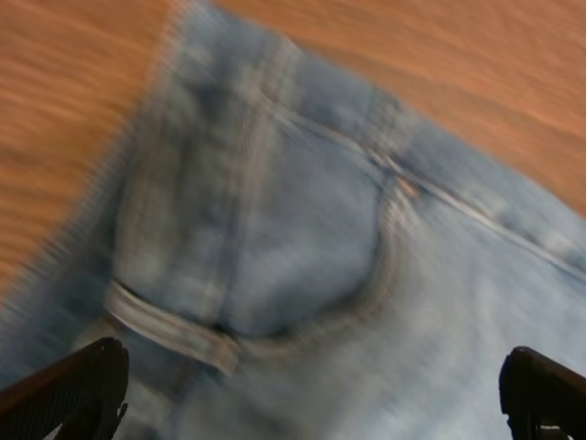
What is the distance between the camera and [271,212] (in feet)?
0.567

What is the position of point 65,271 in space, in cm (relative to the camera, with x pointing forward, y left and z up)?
(16.9, 9.4, -2.1)

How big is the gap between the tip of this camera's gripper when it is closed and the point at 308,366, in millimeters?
86

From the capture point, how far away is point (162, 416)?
17.2 centimetres

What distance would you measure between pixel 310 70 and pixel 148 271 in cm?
11.1

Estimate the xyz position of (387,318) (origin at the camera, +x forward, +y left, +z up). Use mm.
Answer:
(177, -43, -44)

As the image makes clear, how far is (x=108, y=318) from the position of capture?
0.558 ft

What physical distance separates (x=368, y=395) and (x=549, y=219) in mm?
119

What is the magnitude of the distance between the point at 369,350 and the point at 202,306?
0.076 metres

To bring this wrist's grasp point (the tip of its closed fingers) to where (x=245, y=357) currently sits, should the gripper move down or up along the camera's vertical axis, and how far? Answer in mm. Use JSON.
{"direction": "down", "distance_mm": 26}

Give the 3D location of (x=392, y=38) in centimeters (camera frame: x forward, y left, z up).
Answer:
(17.5, -4.5, 8.1)

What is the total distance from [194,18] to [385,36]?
83mm

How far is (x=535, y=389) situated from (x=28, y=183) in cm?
18.8

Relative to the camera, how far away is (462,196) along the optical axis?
0.584 feet

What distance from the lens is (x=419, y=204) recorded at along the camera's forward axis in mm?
177

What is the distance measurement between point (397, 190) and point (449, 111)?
0.044m

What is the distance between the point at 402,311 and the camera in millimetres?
177

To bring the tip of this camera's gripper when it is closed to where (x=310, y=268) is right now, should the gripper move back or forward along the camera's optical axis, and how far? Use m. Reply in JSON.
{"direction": "forward", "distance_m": 0.079}

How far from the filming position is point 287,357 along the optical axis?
0.175m

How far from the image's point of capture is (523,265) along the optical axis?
0.592 feet

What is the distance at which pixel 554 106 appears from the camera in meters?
0.180

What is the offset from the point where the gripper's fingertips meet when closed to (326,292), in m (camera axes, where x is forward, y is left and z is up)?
(0.080, -0.010, 0.002)
